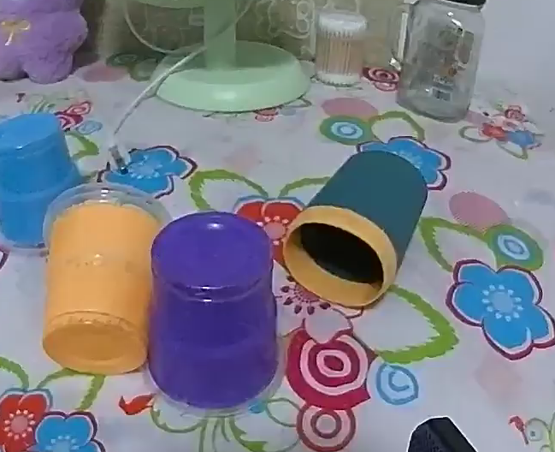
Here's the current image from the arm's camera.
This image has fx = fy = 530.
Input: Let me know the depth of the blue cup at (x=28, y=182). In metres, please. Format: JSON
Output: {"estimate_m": 0.307}
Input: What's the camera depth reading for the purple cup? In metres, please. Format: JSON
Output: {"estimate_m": 0.217}
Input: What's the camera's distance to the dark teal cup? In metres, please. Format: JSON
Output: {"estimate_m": 0.285}
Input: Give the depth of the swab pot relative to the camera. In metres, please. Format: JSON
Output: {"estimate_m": 0.566}
